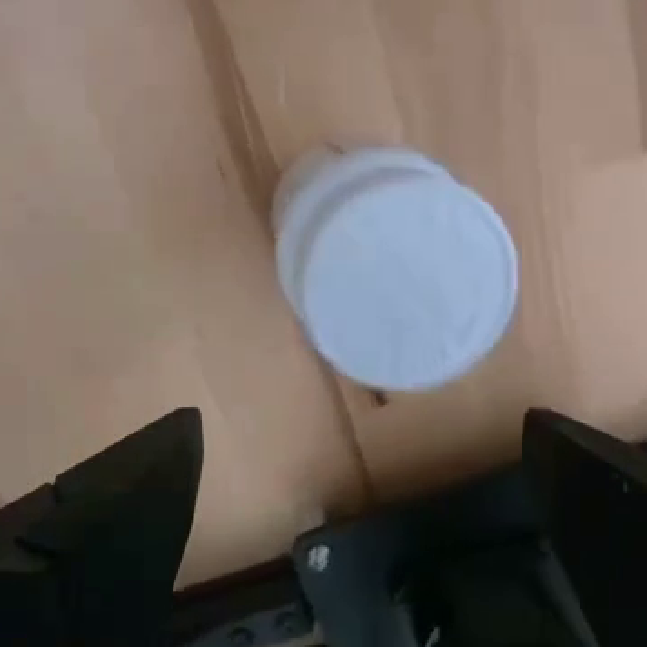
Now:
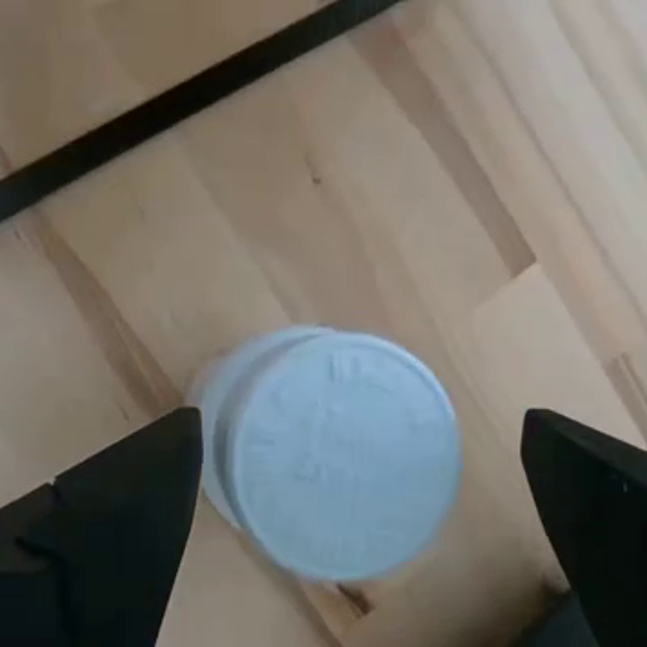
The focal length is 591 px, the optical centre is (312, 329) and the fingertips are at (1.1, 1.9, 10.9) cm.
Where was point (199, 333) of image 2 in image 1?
[309, 118]
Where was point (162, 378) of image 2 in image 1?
[265, 150]
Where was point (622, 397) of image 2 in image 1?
out of view
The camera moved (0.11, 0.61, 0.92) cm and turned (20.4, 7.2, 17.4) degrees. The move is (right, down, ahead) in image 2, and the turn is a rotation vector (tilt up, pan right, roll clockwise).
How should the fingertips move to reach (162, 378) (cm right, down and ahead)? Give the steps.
Same point in image 1: (265, 150)
Lens distortion: small
Without the rotation = (265, 150) rotated by (-20.4, -7.2, -17.4) degrees = (173, 394)
Parallax in y = 394 − 378 = 16 px
Pixels from centre = 394 − 329 = 65 px
Depth = (focal length × move down − pixels from centre × move ahead) ÷ parallax = (591 × 0.61 − 65 × 0.92) ÷ 16 = (360.51 − 59.8) ÷ 16 = 300.71 ÷ 16 = 18.8 cm
Right of the camera = (x − centre x) × depth ÷ focal length = (162 − 312) × 18.8 ÷ 591 = -4.8 cm
Down from the camera = (y − centre y) × depth ÷ focal length = (378 − 329) × 18.8 ÷ 591 = 1.6 cm
From the fingertips = (right, down, depth) − fingertips = (-4.8, 1.6, 18.8) − (1.1, 1.9, 10.9) = (-5.9, -0.3, 7.9) cm
Would closing now pinch that exact spot? no
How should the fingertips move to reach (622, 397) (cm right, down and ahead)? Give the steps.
Same point in image 1: out of view, so can't triangulate
Depth by eye ≈ 22.0 cm
Right of the camera = (x − centre x) × depth ÷ focal length = (622 − 312) × 22.0 ÷ 591 = 11.5 cm
Down from the camera = (y − centre y) × depth ÷ focal length = (397 − 329) × 22.0 ÷ 591 = 2.5 cm
From the fingertips = (right, down, depth) − fingertips = (11.5, 2.5, 22.0) − (1.1, 1.9, 10.9) = (10.4, 0.6, 11.1) cm
Would closing now pinch that exact spot? no
